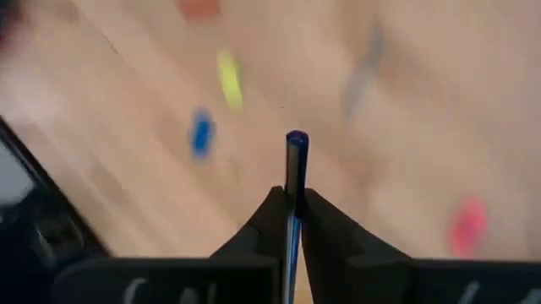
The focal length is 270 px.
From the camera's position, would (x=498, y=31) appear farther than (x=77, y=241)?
No

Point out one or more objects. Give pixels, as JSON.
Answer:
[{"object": "thin dark blue pen", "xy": [295, 181]}]

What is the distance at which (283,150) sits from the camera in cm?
32.0

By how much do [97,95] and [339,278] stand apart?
0.44 m

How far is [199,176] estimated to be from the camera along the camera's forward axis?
0.36m

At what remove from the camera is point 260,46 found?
317 millimetres

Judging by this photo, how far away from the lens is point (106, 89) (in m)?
0.39

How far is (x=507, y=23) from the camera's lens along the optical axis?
0.808 feet

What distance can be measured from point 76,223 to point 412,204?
47.1 centimetres

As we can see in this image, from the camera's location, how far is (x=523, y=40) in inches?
9.61

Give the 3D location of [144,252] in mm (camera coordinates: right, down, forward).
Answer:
(-182, 148, 397)

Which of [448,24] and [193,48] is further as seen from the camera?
[193,48]

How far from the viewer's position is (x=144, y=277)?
0.04 meters

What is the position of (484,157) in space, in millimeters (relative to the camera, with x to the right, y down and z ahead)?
(206, 7, 261)

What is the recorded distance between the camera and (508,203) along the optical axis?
25.8cm

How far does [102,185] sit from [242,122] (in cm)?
24.6

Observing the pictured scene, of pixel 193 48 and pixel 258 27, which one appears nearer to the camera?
pixel 258 27

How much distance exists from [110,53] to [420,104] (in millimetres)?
399
